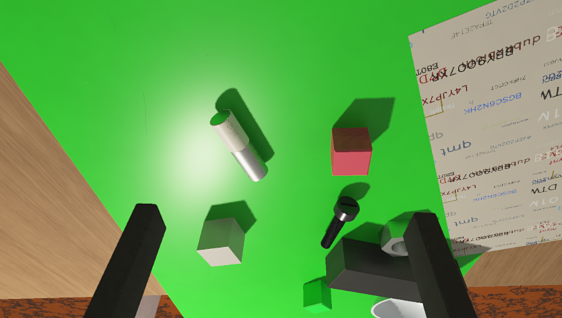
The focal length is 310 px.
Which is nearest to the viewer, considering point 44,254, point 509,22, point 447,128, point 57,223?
point 509,22

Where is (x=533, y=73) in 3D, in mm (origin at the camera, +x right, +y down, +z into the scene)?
(166, -56, 206)

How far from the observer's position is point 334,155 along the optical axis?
229 mm

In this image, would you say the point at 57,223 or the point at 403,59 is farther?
the point at 57,223

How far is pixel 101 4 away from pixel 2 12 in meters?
0.06

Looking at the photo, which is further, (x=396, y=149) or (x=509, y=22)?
(x=396, y=149)

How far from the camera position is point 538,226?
0.33m

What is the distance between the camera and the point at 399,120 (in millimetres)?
238

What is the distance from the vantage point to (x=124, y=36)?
0.655 feet

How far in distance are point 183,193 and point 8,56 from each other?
0.550 feet

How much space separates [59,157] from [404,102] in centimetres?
29.6

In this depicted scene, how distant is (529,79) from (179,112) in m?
0.25

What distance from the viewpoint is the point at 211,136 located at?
25.6 centimetres

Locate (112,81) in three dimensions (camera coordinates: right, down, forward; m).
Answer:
(-0.120, -0.055, 0.223)

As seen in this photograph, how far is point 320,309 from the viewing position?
1.384ft

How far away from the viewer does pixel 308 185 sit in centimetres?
29.5

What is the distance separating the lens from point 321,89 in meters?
0.22
